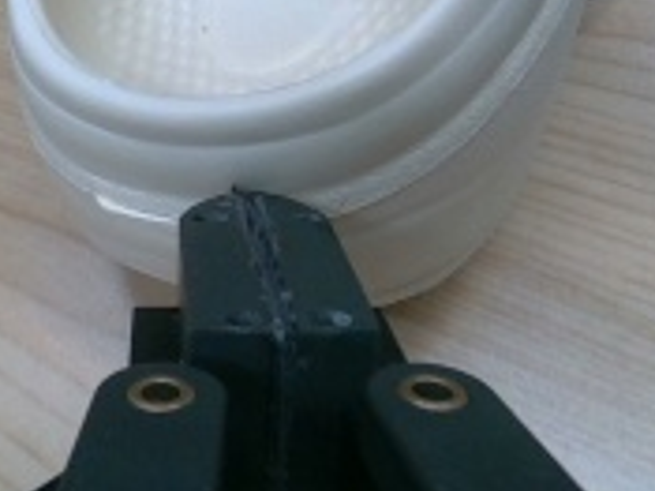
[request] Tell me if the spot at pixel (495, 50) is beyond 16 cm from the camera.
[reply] No.
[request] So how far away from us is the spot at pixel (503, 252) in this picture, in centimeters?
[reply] 15.9 cm.
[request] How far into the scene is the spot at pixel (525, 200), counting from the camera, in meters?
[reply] 0.164 m.
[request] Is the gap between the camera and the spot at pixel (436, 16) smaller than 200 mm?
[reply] Yes.
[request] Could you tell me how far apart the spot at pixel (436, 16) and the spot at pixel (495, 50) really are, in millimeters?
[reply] 11 mm.
